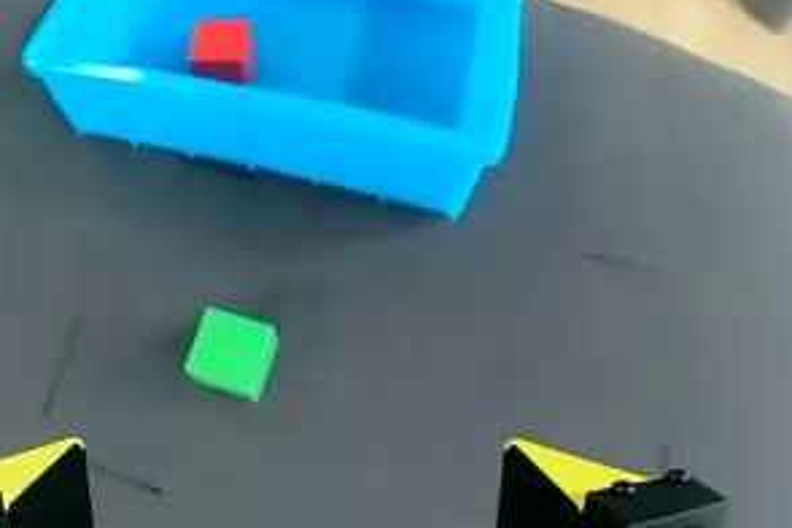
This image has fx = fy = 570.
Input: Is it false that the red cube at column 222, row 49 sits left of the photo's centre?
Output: no
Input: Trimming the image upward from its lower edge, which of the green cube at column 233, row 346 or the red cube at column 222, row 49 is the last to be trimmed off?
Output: the red cube
